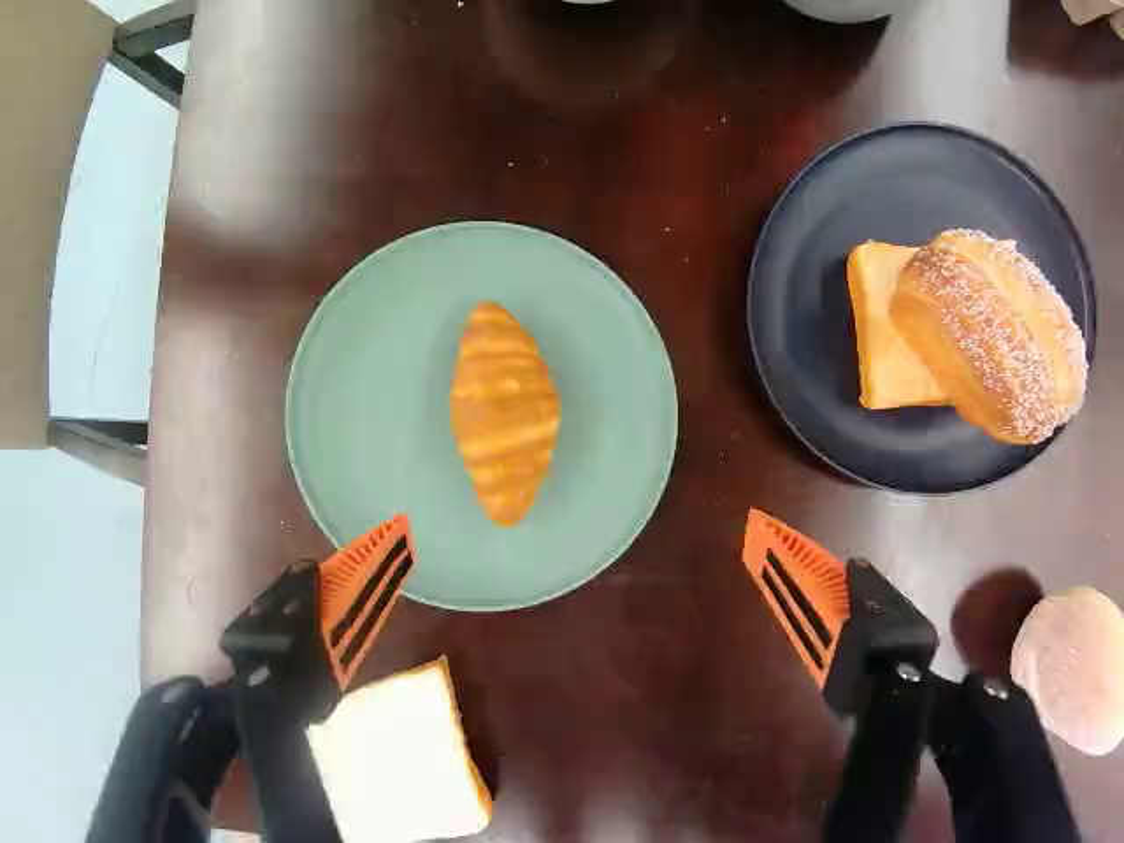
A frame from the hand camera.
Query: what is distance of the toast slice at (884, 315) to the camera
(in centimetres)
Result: About 27.0 centimetres from the camera.
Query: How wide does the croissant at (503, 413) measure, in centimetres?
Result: Something like 6.6 centimetres.
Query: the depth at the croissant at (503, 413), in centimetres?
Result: Somewhere near 24.4 centimetres.
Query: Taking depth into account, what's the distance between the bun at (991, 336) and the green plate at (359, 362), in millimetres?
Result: ~372 millimetres
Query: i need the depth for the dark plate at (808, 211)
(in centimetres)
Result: The depth is 27.8 centimetres.
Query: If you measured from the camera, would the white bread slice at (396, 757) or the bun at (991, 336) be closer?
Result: The bun is closer to the camera.
